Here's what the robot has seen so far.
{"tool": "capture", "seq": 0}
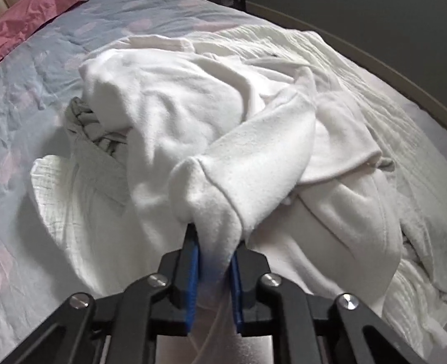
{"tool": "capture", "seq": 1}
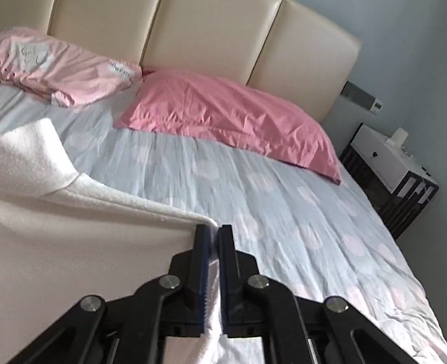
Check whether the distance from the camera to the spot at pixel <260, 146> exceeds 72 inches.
no
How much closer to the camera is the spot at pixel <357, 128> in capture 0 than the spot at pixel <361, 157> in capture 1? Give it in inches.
44
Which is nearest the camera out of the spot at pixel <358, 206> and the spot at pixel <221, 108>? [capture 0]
spot at pixel <358, 206>
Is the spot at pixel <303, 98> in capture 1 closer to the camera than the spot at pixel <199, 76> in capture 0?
no
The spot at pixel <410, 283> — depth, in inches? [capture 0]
6
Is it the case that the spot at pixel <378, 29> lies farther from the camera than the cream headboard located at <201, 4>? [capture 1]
yes
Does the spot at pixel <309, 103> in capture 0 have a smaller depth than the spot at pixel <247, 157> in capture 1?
yes
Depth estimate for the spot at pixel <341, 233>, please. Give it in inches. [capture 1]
24
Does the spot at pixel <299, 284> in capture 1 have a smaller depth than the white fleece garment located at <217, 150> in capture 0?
no
